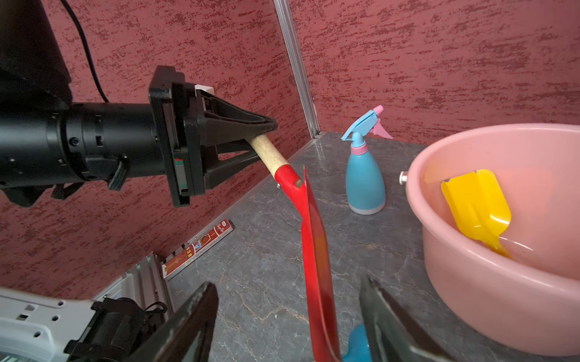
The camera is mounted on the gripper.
To tow the yellow scoop located at (472, 191) farther from the red trowel located at (317, 298), which way should the robot drag it, right or left?
Right
Suppose a radar at the camera lens pinged once. Would the echo off the yellow scoop located at (472, 191) arrive before the echo off the red trowel located at (317, 298)?
No
If the yellow scoop located at (472, 191) were spun around to face directly away from the red trowel located at (317, 298), which side of the picture would it be facing, left or right?
Right
If the spray bottle located at (365, 184) slid straight toward the gripper, which way would it move across this image, left or right?
Left
